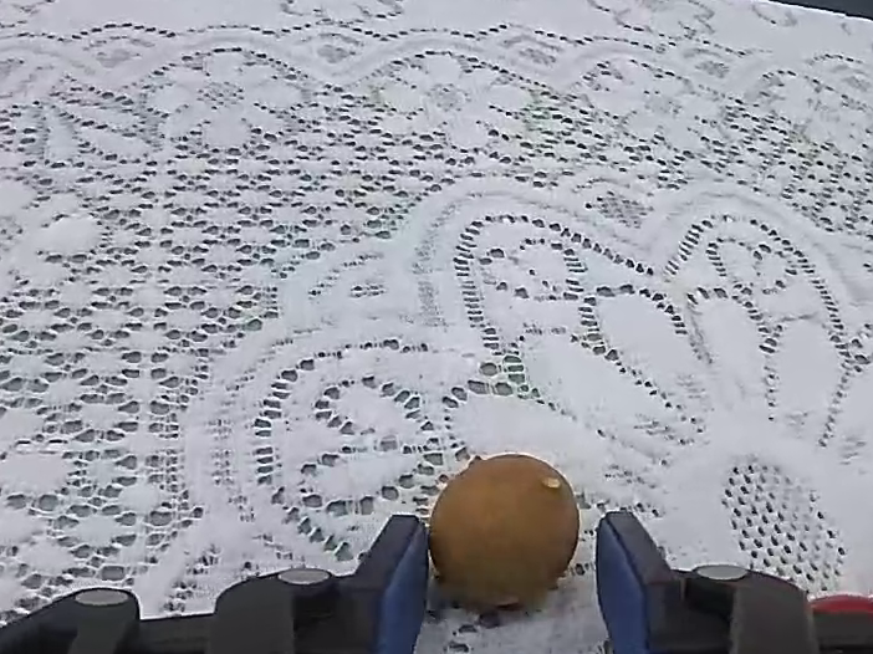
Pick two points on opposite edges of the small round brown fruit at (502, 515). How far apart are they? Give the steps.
True size ≈ 2.8 cm
Opposite edges: (496, 456), (514, 609)
Size in pixels = sqrt((514 - 496)^2 + (609 - 456)^2) = 154 px
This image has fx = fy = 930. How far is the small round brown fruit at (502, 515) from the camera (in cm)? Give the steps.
Depth = focal length * true size / size in pixels = 930 * 2.8 / 154 = 16.9 cm
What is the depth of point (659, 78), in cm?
34.2
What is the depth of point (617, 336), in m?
0.229
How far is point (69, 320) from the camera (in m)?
0.198
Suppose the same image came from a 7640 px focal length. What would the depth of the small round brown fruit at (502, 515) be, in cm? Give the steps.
Depth = focal length * true size / size in pixels = 7640 * 2.8 / 154 = 138.9 cm
